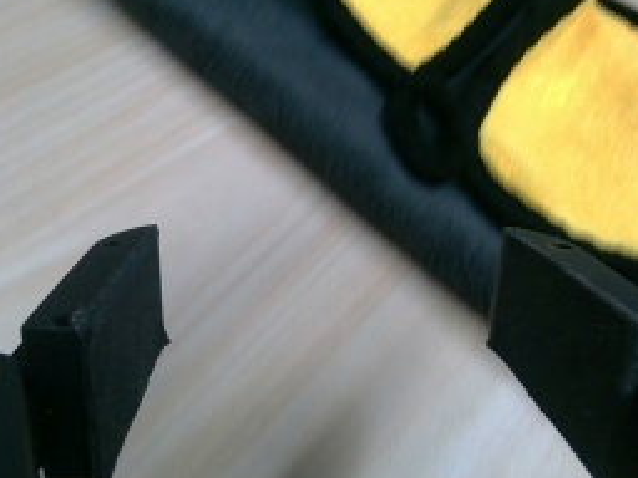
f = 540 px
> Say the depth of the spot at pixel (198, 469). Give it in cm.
approx. 12.6 cm
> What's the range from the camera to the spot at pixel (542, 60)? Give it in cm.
approx. 20.5 cm
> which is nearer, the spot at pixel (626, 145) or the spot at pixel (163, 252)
the spot at pixel (163, 252)
